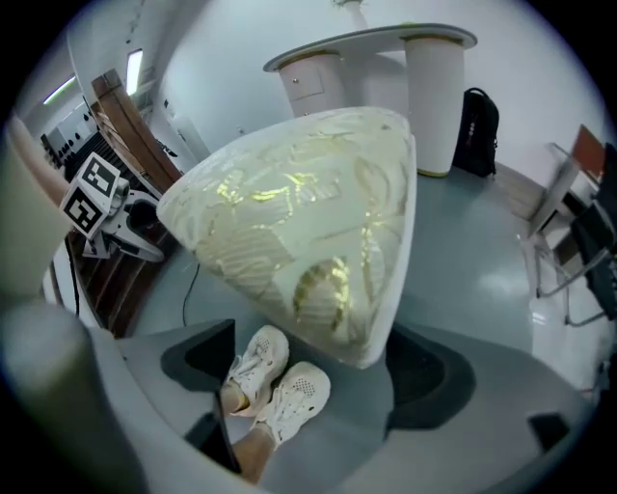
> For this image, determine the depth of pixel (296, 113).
777 mm.
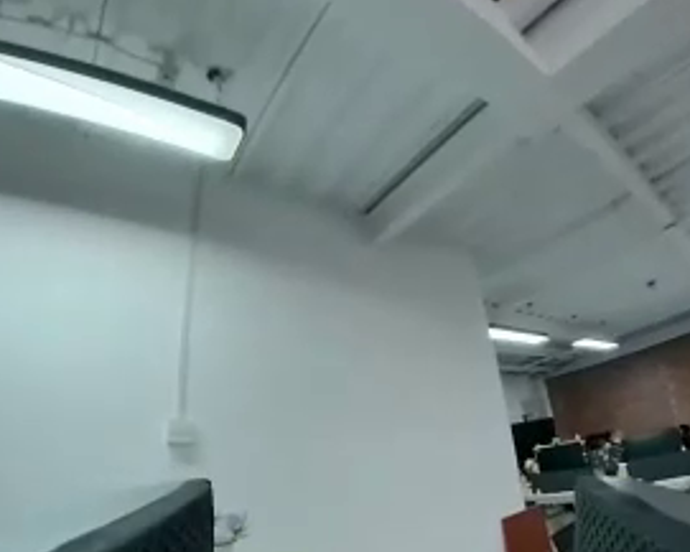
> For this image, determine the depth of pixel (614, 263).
3125 mm.
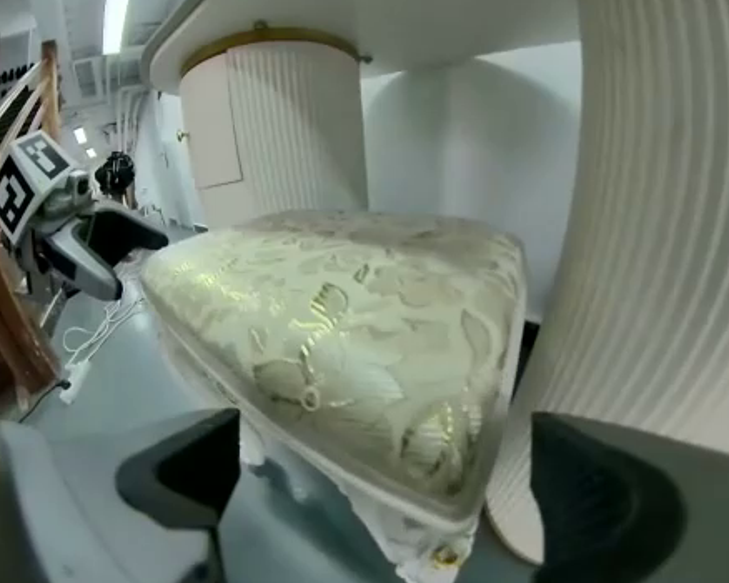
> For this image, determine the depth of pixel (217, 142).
359 mm.
